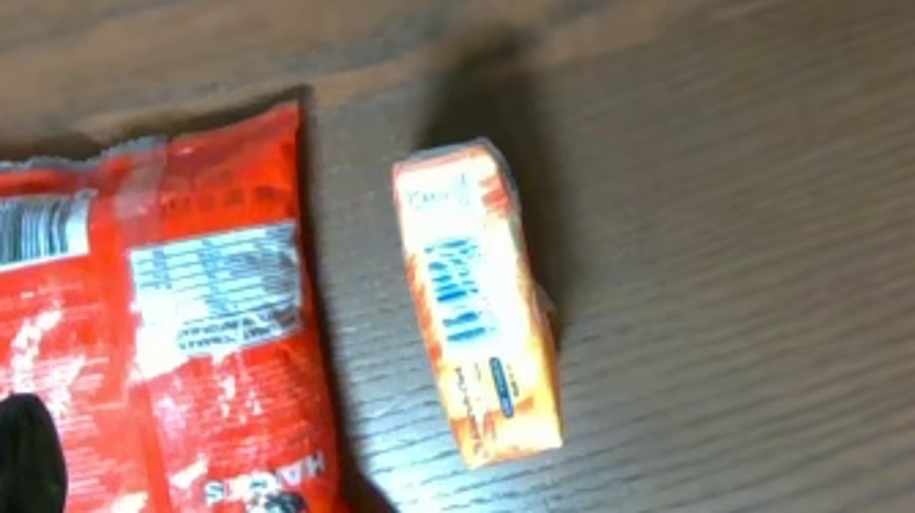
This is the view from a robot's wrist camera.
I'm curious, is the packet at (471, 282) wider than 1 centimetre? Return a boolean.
True
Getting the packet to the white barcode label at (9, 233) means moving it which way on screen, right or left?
Left
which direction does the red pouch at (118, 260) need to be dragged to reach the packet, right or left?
Right
